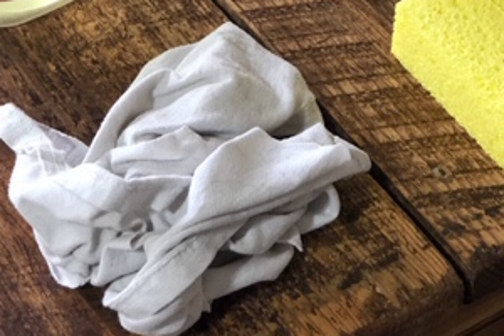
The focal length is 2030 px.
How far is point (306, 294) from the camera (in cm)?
77.2
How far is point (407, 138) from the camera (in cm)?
82.0
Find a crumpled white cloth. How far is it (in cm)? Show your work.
Pixel: (182, 182)
Endpoints: (37, 236), (323, 128)
Apparent span = √((323 - 37)² + (236 - 128)²) = 306 px
True span ≈ 11.7 cm
Distance = focal length · true span / apparent span = 2030 · 11.7 / 306 = 77.6 cm
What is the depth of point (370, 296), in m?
0.773
